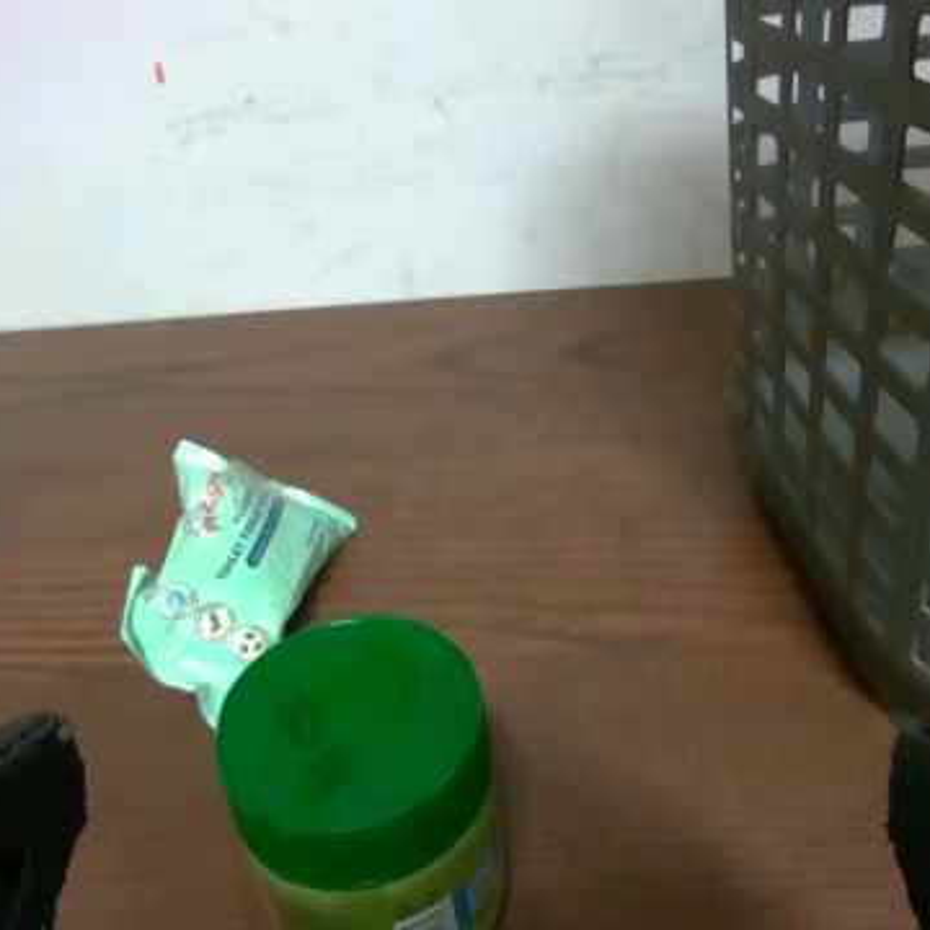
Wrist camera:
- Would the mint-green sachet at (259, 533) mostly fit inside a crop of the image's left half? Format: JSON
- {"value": "yes"}
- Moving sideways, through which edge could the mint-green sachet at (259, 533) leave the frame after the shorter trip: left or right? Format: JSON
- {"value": "left"}
